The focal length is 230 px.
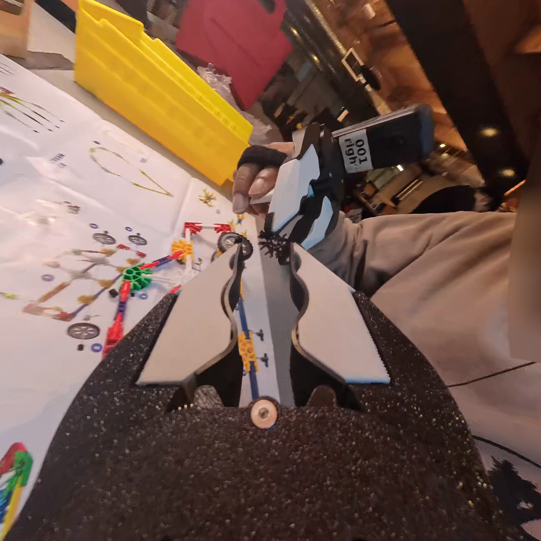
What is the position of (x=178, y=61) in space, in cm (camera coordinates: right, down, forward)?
(-19.5, -44.2, 48.0)

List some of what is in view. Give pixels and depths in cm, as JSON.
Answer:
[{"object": "printed instruction sheet", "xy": [73, 181], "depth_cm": 23.3}, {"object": "green connector", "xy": [136, 275], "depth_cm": 20.8}, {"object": "black snowflake-shaped connector", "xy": [273, 245], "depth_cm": 15.2}, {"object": "yellow bin", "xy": [152, 88], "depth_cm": 35.4}]

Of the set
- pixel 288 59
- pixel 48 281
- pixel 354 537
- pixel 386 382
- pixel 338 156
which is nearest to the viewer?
pixel 354 537

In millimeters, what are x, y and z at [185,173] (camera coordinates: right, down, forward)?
(-150, -172, 402)

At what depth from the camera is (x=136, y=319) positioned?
189 mm

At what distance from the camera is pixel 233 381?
0.670 ft

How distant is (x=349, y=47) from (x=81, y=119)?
261.64 inches

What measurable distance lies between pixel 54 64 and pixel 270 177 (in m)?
0.438

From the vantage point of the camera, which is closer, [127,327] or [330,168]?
[127,327]

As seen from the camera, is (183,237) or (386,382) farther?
(183,237)

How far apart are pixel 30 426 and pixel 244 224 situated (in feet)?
1.194

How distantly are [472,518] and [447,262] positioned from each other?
383 millimetres

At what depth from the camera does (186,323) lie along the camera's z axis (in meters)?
0.080

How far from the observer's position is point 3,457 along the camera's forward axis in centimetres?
10.7

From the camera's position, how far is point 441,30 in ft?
9.177

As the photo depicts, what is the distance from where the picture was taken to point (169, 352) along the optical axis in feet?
0.231

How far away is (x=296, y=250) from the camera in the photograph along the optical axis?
12.5cm

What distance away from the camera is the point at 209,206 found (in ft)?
1.266
